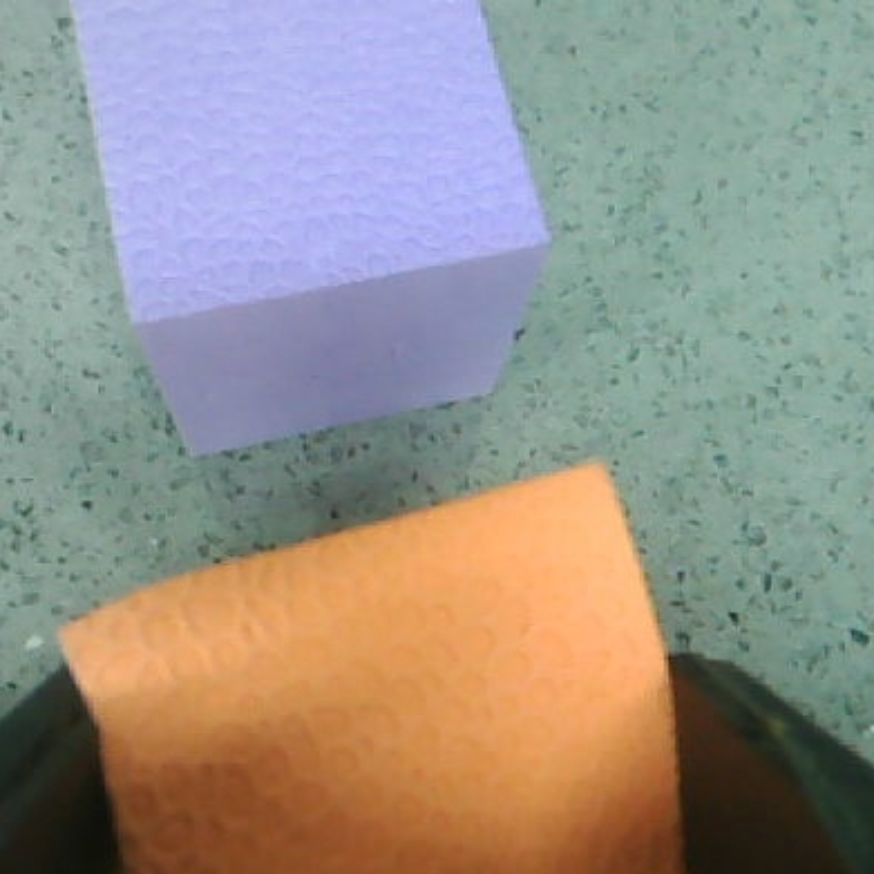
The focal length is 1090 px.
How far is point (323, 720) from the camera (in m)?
0.106
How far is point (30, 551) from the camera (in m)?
0.203
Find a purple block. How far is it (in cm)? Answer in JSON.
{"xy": [329, 222], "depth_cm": 15.8}
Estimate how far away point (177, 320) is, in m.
0.154
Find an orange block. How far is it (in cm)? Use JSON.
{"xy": [387, 738], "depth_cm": 10.6}
